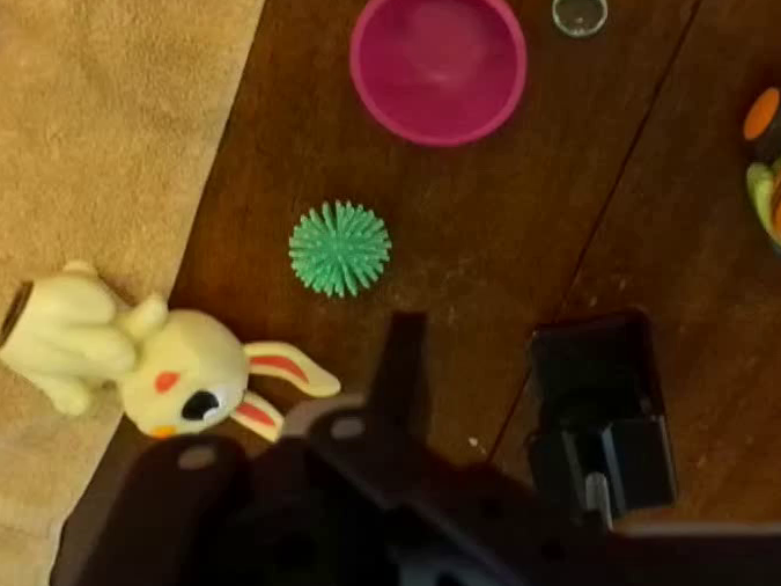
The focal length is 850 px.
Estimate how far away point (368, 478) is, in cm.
10.4
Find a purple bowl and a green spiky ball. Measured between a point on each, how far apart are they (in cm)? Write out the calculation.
Purple bowl: at (437, 59), depth ≈ 30.9 cm
Green spiky ball: at (339, 250), depth ≈ 33.3 cm
Difference in the image plane ≈ 8.1 cm
Depth difference = 33.3 − 30.9 = 2.4 cm
Distance = √(difference in the image plane² + depth difference²) = √(8.1² + 2.4²) = 8.4 cm
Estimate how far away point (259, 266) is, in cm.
37.0
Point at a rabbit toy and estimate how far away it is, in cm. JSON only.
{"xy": [183, 365], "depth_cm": 34.7}
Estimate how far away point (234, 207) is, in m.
0.355
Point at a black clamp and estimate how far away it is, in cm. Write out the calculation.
Location: (598, 419)
Edges: (534, 430), (664, 410)
Size in the image = √((664 − 534)² + (430 − 410)²) = 132 px
True size ≈ 5.2 cm
Depth = focal length × true size / size in the image = 850 × 5.2 / 132 = 33.5 cm
